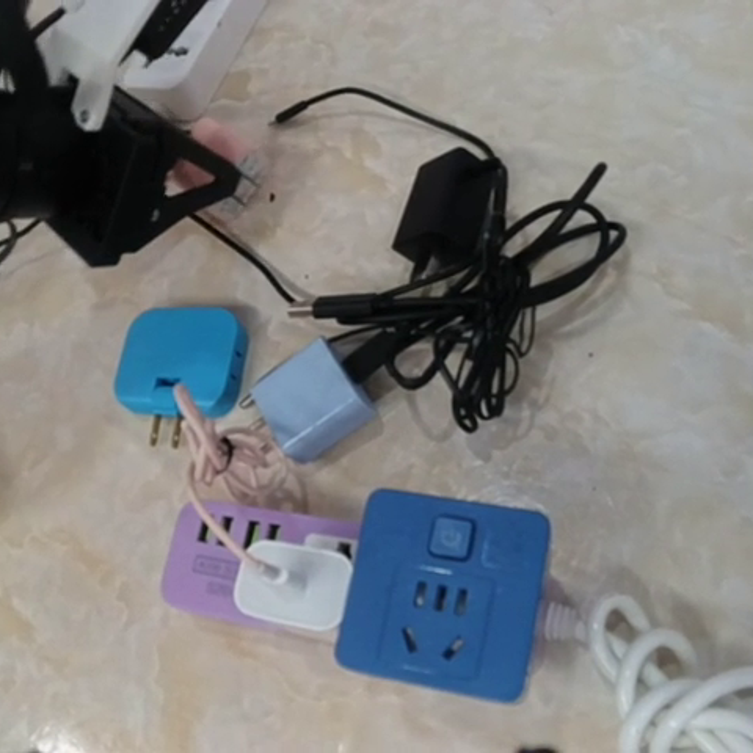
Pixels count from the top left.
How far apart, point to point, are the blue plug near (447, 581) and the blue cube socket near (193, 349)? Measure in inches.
7.9 in
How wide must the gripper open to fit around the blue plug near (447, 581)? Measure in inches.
2.3 in
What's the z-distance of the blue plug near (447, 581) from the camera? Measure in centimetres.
23.8 cm
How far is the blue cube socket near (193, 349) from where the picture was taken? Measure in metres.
0.399 m
